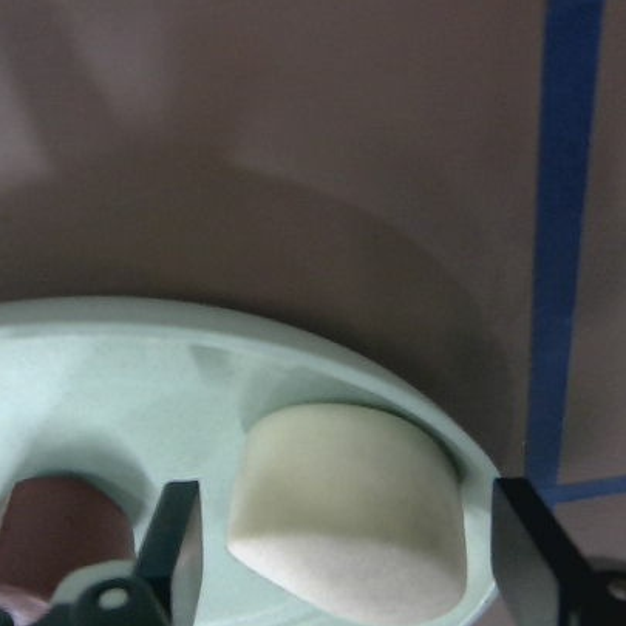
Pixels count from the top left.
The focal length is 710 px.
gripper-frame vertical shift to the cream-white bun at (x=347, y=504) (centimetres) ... up 0.7
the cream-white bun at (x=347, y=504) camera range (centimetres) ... 15.0
